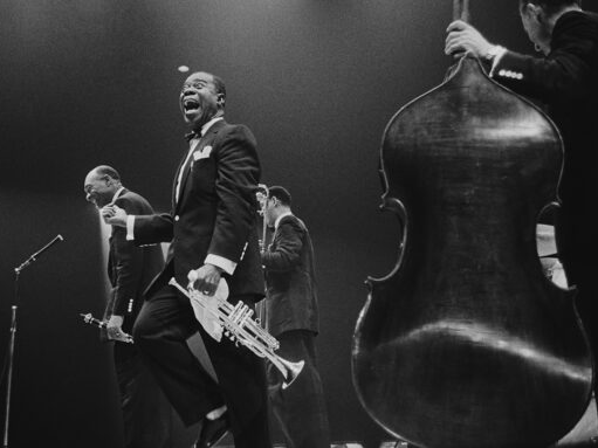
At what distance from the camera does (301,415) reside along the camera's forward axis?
4563 millimetres

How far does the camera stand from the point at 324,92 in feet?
20.3

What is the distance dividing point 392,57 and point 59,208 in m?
3.02

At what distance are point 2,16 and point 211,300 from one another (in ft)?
13.9

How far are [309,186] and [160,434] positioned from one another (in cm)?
251

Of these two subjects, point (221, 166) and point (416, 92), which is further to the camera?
point (416, 92)

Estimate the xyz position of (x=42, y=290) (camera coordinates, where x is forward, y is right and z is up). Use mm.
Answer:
(5870, -2081, -542)

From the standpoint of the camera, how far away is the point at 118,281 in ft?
14.3

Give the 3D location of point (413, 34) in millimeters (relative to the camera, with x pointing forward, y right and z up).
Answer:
(6124, 950, 1573)

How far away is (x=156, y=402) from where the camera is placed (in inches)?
178

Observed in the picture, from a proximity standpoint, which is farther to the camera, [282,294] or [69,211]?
[69,211]

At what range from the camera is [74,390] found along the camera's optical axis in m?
5.84

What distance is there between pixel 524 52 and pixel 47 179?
12.6 feet

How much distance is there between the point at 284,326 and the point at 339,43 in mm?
2762

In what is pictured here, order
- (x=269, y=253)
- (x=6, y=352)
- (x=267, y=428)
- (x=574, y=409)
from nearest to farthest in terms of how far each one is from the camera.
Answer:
(x=574, y=409) → (x=267, y=428) → (x=269, y=253) → (x=6, y=352)

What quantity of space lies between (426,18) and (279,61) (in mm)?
1271

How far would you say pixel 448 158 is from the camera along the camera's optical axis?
1720 mm

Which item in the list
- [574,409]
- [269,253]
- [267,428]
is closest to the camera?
[574,409]

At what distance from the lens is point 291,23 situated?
6179mm

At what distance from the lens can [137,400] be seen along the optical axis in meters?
4.42

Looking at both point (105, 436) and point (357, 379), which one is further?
point (105, 436)

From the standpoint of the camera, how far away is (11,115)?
584cm

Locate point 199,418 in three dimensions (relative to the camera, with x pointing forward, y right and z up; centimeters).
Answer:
(276, -38, -74)
